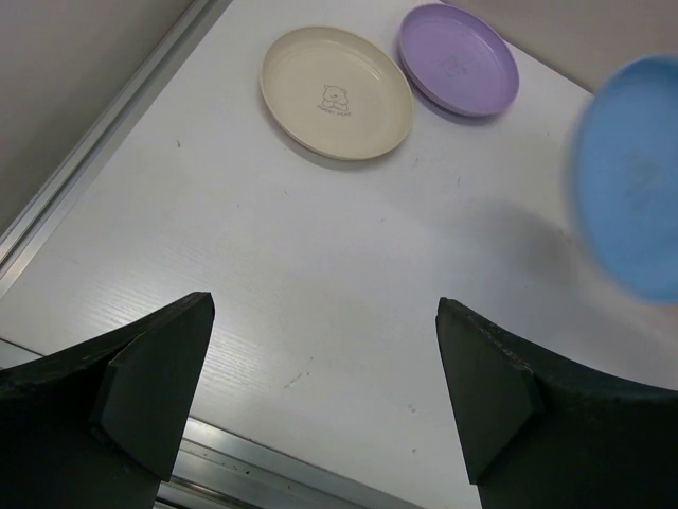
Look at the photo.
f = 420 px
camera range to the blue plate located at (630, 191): 340 mm.
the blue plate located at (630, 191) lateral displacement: Right 245 mm.
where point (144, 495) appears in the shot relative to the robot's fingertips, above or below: Below.
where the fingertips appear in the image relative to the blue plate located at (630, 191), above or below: Below.
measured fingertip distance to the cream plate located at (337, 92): 444 mm.
